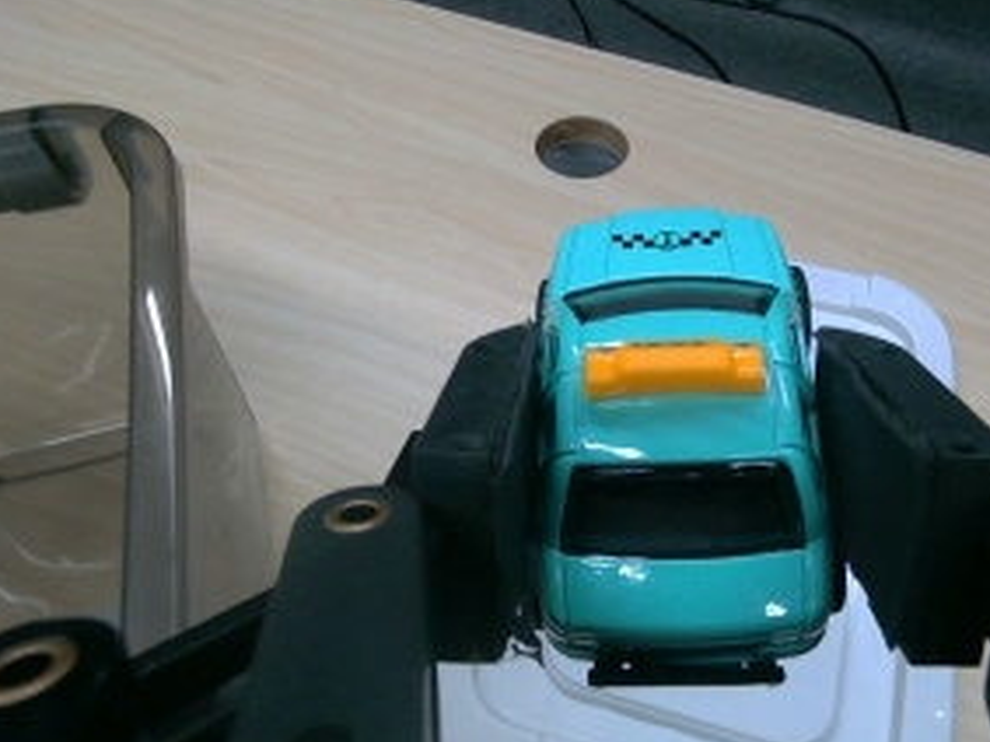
Would you mind estimating how wide the small teal toy car near [687, 554] is? Tell me briefly. -> Somewhere near 3.1 centimeters.
The length of the small teal toy car near [687, 554] is what? Tell me briefly. -> 6.0 centimeters, roughly.
